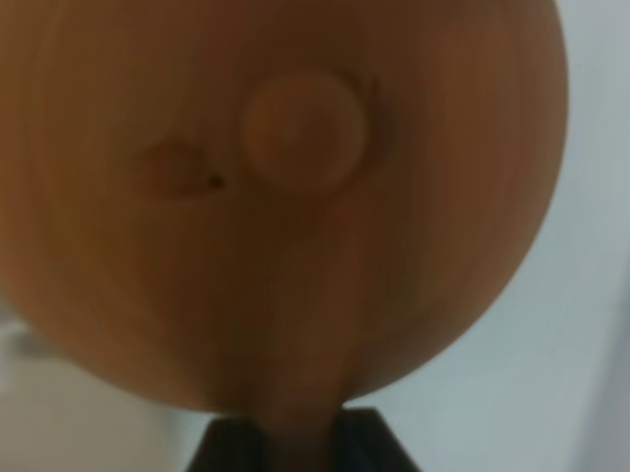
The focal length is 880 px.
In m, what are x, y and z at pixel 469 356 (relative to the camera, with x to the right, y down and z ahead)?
(0.059, 0.047, 0.345)

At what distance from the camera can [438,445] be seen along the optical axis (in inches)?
13.87

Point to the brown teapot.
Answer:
(258,142)

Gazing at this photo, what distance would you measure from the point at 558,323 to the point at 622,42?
114 millimetres

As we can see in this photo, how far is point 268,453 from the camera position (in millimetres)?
110

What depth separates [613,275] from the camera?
15.14 inches

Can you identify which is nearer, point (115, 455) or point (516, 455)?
point (115, 455)

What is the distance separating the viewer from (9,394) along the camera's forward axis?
0.771 feet

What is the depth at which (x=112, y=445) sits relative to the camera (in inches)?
10.25

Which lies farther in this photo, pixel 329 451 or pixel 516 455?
pixel 516 455

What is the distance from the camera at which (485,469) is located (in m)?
0.38

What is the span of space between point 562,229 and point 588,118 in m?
0.04

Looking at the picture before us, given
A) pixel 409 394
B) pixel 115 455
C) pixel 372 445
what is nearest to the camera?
pixel 372 445

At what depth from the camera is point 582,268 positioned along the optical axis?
0.37m

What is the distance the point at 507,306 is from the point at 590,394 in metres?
0.08

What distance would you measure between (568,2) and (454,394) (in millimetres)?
150

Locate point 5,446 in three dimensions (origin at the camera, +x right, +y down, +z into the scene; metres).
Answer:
(-0.086, 0.058, 0.241)

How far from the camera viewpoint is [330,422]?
112 millimetres
